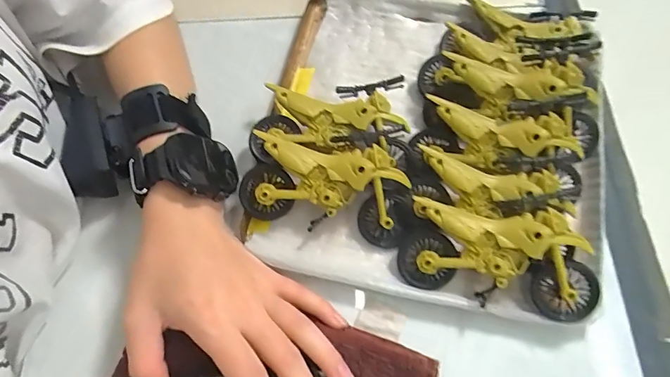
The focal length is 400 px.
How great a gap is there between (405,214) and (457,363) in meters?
0.100

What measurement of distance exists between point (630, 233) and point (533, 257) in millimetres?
107

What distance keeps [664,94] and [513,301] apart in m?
0.365

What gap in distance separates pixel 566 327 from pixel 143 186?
0.907ft

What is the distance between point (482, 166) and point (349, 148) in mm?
94

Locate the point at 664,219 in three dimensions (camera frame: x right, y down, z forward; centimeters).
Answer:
(40.8, 3.9, 48.9)

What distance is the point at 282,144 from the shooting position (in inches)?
10.34

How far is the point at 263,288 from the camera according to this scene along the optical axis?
247mm

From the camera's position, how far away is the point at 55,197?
0.245 m

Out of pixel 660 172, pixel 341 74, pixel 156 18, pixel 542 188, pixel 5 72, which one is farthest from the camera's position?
pixel 660 172

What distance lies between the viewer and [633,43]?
446mm

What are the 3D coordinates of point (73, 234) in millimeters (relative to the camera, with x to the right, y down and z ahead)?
(-177, 31, 268)

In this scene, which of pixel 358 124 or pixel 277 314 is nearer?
pixel 277 314

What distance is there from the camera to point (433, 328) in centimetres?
26.1

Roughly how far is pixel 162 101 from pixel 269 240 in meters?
0.118

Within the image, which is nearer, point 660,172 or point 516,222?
point 516,222

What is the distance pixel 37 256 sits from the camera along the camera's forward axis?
0.253m

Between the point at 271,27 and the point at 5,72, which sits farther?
the point at 271,27

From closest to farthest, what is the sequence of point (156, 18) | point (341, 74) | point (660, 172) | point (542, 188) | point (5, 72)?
point (5, 72), point (542, 188), point (156, 18), point (341, 74), point (660, 172)

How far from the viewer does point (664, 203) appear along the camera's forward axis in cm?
48.3

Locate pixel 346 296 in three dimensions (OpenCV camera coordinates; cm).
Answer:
(0.8, 7.3, 26.9)

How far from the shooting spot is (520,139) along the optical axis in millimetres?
264

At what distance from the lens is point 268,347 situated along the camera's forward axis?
0.222m
